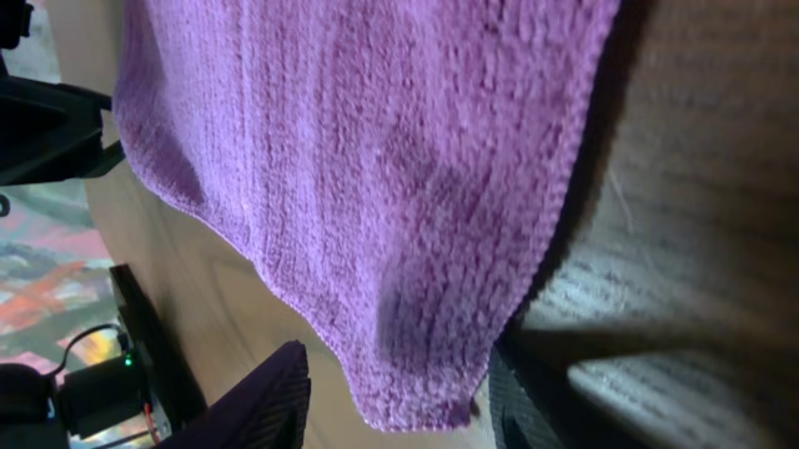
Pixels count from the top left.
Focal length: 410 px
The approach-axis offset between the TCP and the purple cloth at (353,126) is 4 centimeters.
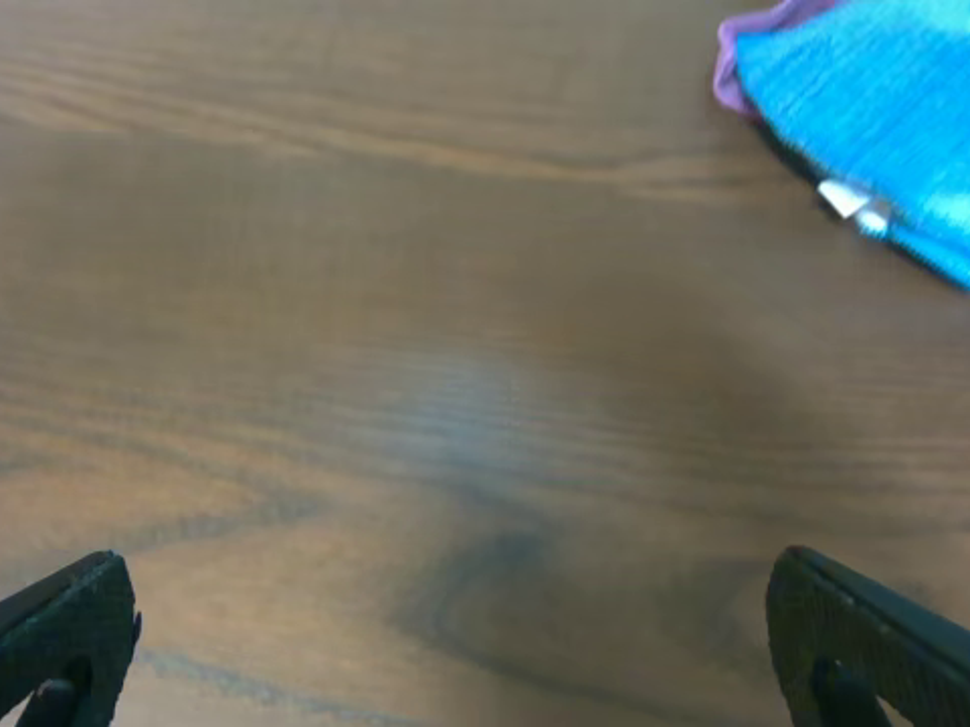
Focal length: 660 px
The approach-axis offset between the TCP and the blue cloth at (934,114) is 22 centimeters.
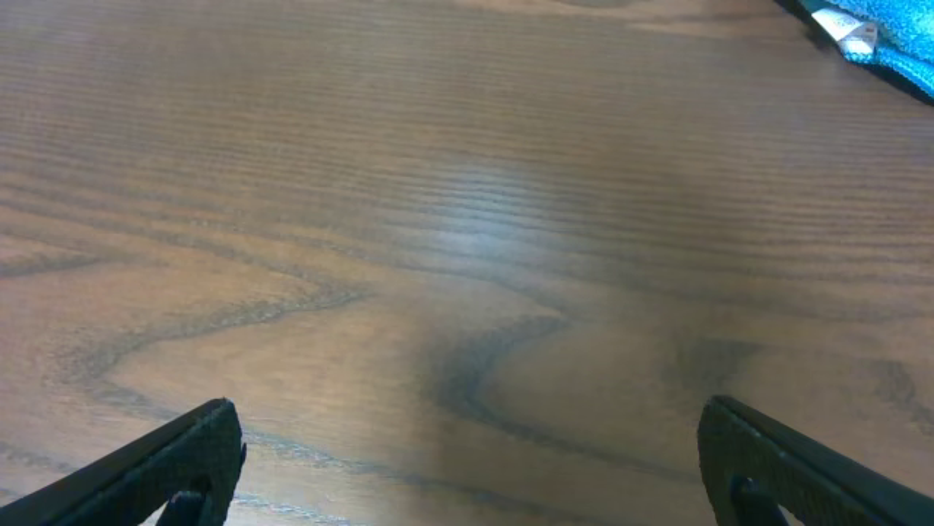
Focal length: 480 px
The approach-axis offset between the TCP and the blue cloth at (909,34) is 18 centimeters.
